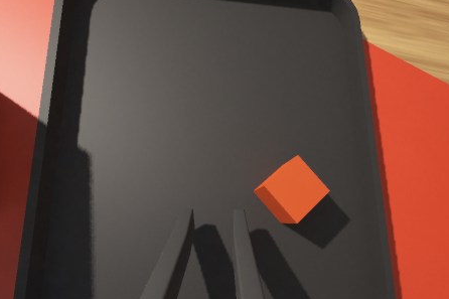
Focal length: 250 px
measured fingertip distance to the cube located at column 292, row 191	4.3 cm
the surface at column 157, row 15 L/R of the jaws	Left
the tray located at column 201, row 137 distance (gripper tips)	5.0 cm
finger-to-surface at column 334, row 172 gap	8.2 cm
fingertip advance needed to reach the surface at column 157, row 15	9.3 cm
